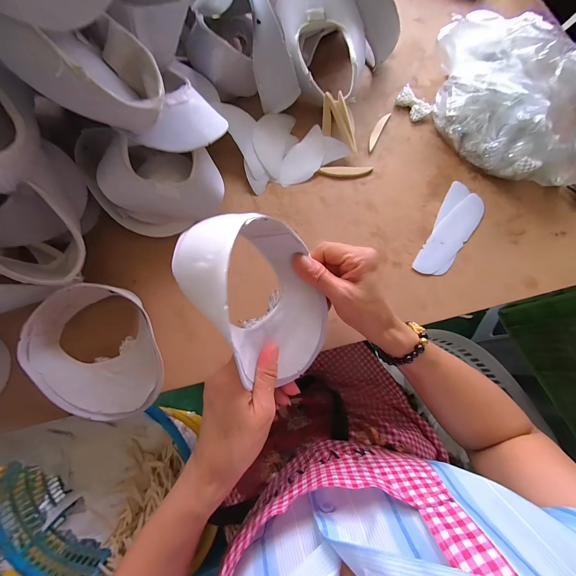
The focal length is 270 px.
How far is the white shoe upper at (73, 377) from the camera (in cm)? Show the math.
Edge pixels: (16, 353), (161, 354)
True span ~ 16.0 cm
Apparent span = sqrt((161 - 16)**2 + (354 - 353)**2) = 145 px
Depth = focal length * true span / apparent span = 270 * 16.0 / 145 = 29.8 cm
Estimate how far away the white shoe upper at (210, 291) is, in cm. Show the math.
Edge pixels: (201, 221), (302, 374)
True span ~ 14.4 cm
Apparent span = sqrt((302 - 201)**2 + (374 - 221)**2) = 183 px
Depth = focal length * true span / apparent span = 270 * 14.4 / 183 = 21.2 cm
